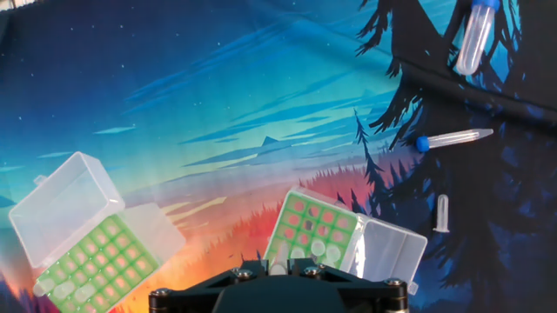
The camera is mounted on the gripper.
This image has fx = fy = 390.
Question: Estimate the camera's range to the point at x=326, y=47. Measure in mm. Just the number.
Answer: 570

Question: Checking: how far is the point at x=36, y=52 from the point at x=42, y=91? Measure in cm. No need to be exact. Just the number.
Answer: 6

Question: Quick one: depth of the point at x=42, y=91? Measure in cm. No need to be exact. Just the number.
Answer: 60

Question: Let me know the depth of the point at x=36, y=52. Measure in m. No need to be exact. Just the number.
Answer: 0.59

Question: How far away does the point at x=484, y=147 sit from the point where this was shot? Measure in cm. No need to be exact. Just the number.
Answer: 57

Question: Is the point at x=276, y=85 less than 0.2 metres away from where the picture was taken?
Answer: no

